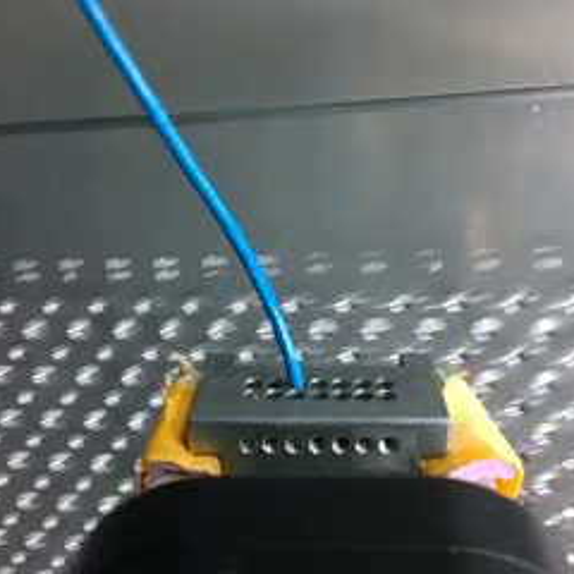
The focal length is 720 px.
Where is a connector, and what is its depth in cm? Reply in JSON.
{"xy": [319, 402], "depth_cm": 11.8}
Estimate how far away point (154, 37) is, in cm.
25.3
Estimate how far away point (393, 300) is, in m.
0.262
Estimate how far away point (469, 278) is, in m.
0.254
